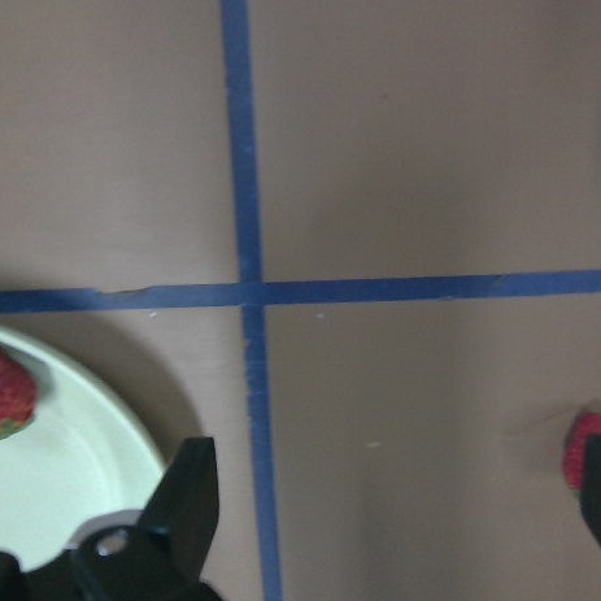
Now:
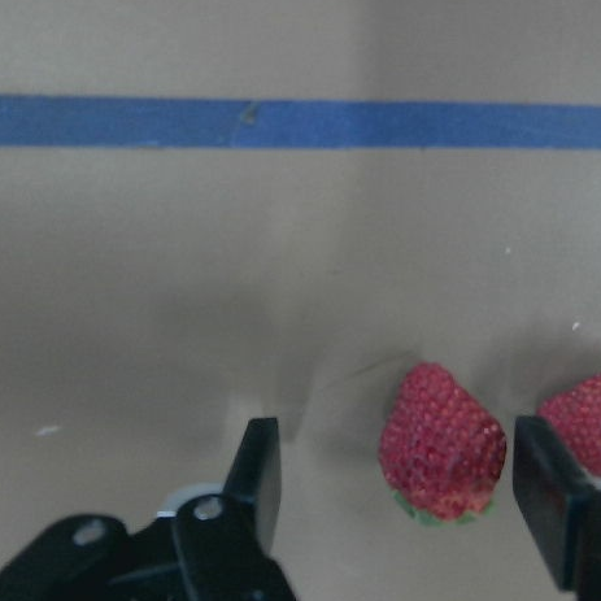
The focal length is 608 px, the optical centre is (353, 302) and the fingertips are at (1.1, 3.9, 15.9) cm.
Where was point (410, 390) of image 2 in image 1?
[581, 429]
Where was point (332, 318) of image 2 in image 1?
[535, 386]
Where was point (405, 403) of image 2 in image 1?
[578, 437]
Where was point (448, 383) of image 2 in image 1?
out of view
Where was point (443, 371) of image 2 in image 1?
out of view
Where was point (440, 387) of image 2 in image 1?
[599, 428]
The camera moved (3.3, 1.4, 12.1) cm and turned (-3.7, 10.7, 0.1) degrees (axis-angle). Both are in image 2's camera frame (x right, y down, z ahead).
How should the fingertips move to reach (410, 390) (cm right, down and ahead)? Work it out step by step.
Same point in image 1: (581, 429)
Lens distortion: small
With the camera's turn undone = (581, 429) rotated by (3.7, -10.7, -0.1) degrees = (457, 383)
Disparity in x = 457 - 410 = 47 px
Pixels from centre = 457 - 353 = 104 px
Depth = (focal length × move right - pixels from centre × move ahead) / disparity = (608 × 3.3 - 104 × 12.1) / 47 = (2006.4 - 1258.4) / 47 = 748 / 47 = 15.9 cm
Right of the camera = (x - centre x) × depth / focal length = (410 - 353) × 15.9 / 608 = 1.5 cm
Down from the camera = (y - centre y) × depth / focal length = (390 - 302) × 15.9 / 608 = 2.3 cm
From the fingertips = (right, down, depth) - fingertips = (1.5, 2.3, 15.9) - (1.1, 3.9, 15.9) = (0.4, -1.6, 0.0) cm
Between the fingers? maybe
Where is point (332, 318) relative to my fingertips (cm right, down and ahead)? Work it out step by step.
Same point in image 1: (535, 386)
Lens distortion: small
With the camera's turn undone = (535, 386) rotated by (3.7, -10.7, -0.1) degrees = (416, 344)
Disparity in x = 416 - 332 = 84 px
Pixels from centre = 416 - 353 = 63 px
Depth = (focal length × move right - pixels from centre × move ahead) / disparity = (608 × 3.3 - 63 × 12.1) / 84 = (2006.4 - 762.3) / 84 = 1244.1 / 84 = 14.8 cm
Right of the camera = (x - centre x) × depth / focal length = (332 - 353) × 14.8 / 608 = -0.5 cm
Down from the camera = (y - centre y) × depth / focal length = (318 - 302) × 14.8 / 608 = 0.4 cm
From the fingertips = (right, down, depth) - fingertips = (-0.5, 0.4, 14.8) - (1.1, 3.9, 15.9) = (-1.6, -3.5, -1.1) cm
Between the fingers? no
